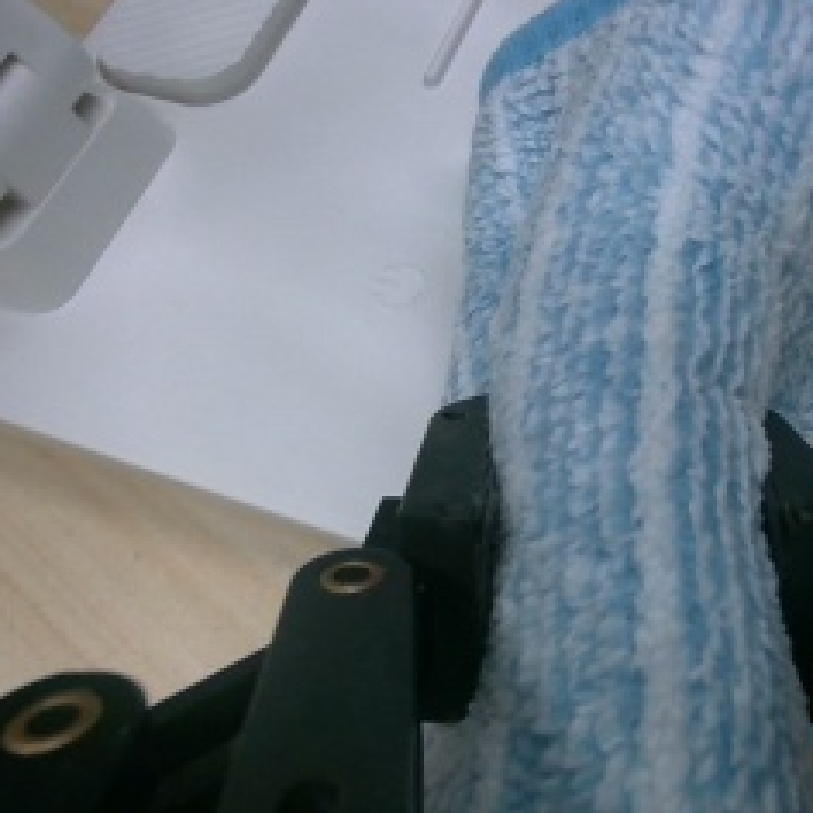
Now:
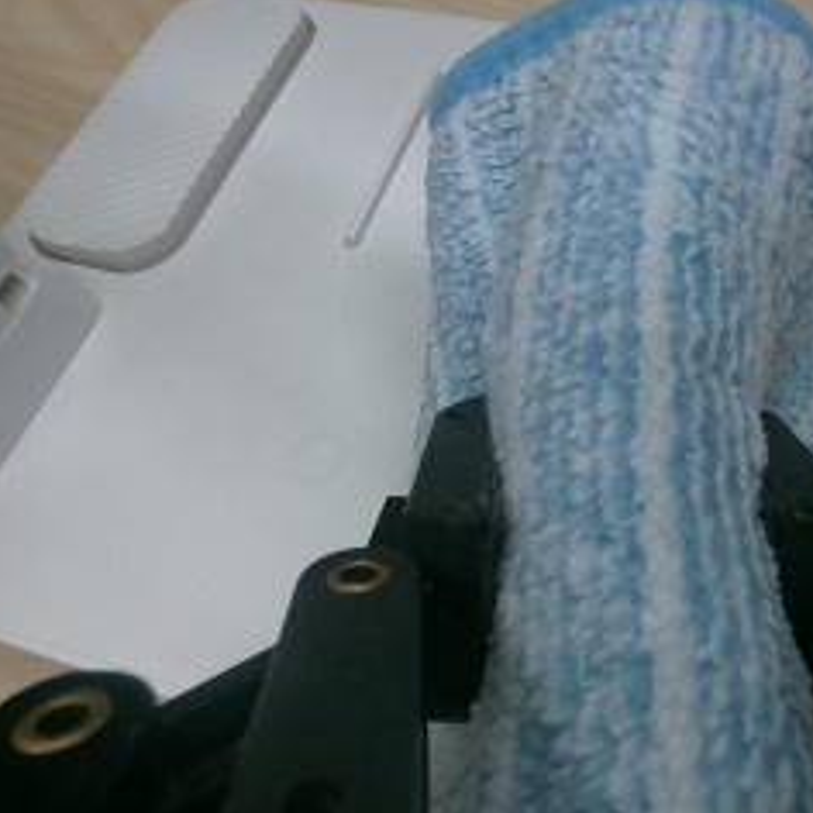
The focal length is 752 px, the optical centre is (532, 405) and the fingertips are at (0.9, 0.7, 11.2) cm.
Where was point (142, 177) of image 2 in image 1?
[217, 3]
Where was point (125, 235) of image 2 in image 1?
[198, 66]
